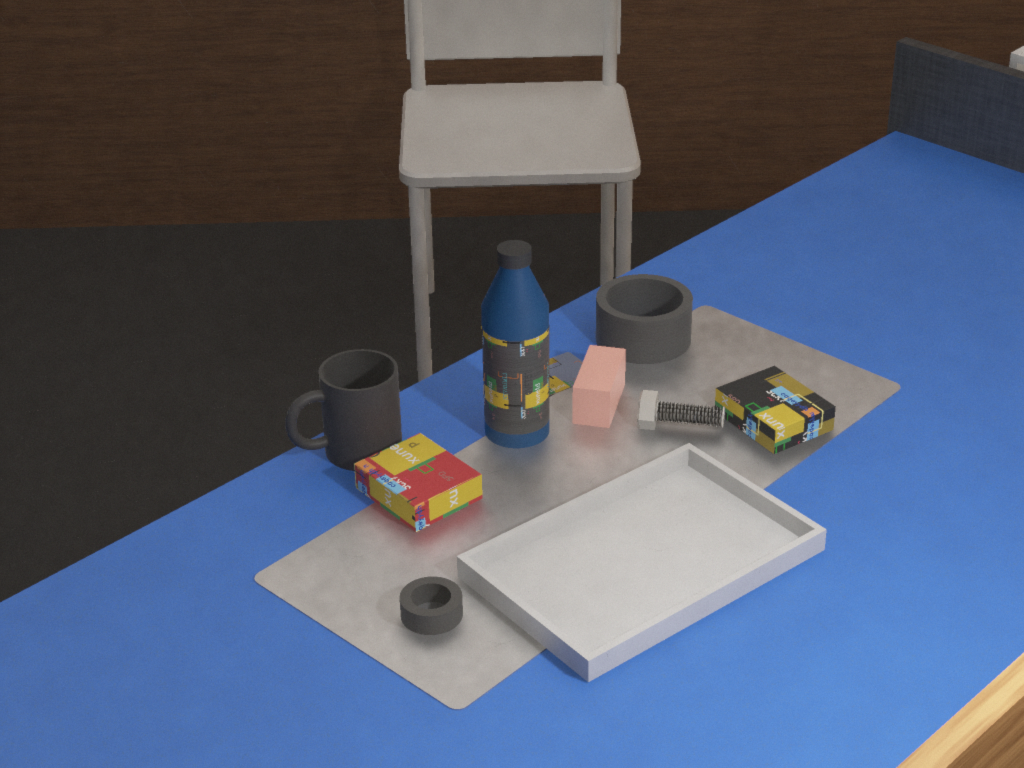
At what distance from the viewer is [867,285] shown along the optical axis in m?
1.846

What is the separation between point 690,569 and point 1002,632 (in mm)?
249

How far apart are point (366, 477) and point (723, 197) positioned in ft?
8.638

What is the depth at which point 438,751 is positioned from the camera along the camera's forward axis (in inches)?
50.13

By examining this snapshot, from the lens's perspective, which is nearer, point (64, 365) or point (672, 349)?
point (672, 349)

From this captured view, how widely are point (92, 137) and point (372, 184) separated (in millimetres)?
627

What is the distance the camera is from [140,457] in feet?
10.619

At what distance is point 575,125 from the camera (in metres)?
3.341

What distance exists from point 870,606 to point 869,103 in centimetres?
269.2

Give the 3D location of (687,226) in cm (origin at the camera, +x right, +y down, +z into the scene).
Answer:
(39.6, -35.6, 398.4)

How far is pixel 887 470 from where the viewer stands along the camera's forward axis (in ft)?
5.123

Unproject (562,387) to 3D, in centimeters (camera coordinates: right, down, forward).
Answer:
(4.8, 0.3, 168.2)

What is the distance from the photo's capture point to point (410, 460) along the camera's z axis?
153.6 cm

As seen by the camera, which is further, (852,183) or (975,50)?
(975,50)

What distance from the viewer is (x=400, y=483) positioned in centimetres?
150.7

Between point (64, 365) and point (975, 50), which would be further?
point (975, 50)

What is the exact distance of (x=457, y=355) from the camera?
3524 millimetres
